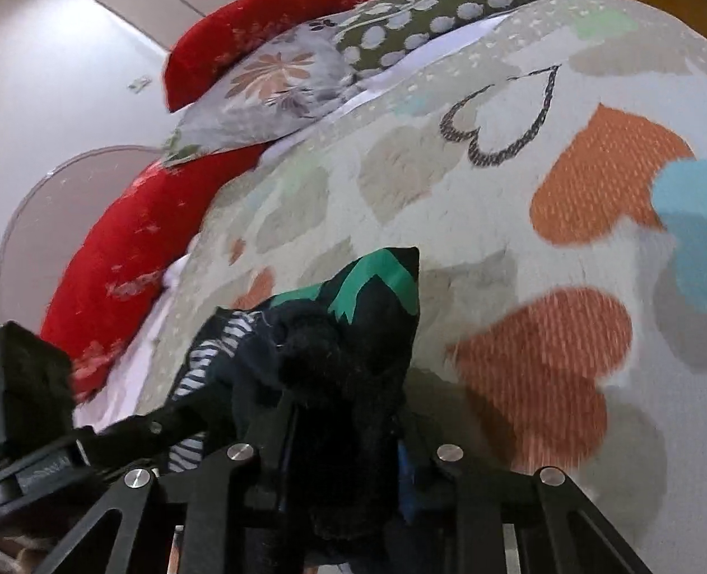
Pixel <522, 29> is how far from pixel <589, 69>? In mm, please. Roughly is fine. 157 mm
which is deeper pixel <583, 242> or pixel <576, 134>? pixel <576, 134>
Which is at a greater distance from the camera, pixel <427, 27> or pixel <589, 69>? pixel <427, 27>
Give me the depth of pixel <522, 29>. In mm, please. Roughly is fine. 280 mm
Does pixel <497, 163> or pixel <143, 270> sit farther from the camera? pixel <143, 270>
